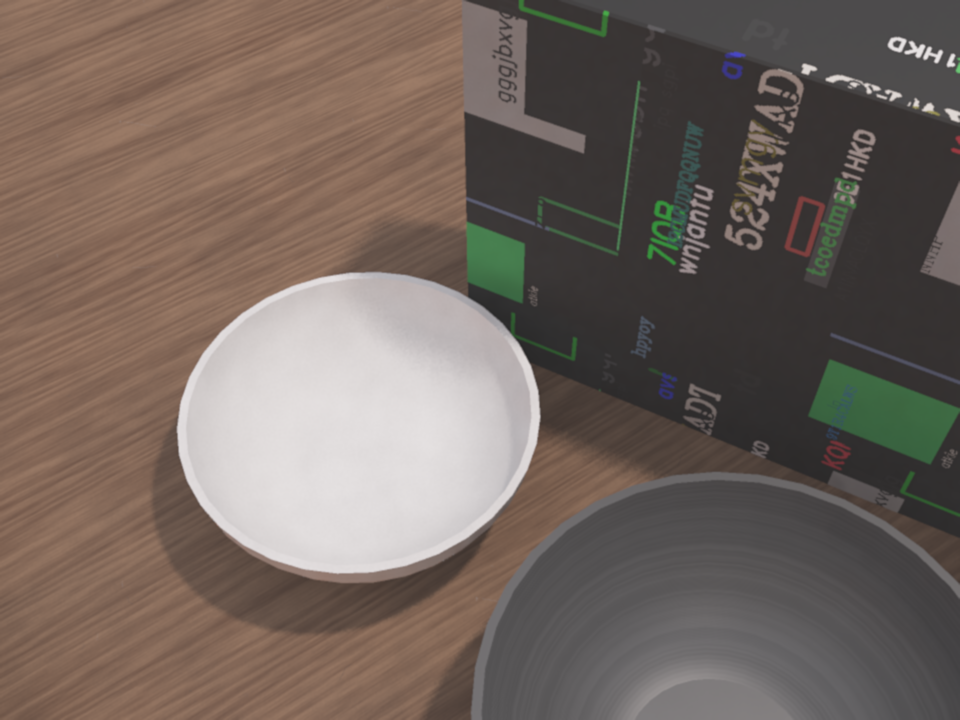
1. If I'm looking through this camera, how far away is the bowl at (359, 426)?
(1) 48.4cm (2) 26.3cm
1
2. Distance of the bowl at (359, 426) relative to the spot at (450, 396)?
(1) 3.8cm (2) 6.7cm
1
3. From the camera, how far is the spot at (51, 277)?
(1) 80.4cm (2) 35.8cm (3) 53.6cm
3
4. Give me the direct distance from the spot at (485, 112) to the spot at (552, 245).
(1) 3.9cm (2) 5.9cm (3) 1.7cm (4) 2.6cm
2
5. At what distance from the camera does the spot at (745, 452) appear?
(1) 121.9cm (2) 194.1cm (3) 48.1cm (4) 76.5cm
3
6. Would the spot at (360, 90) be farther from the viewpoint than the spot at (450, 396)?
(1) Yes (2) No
1
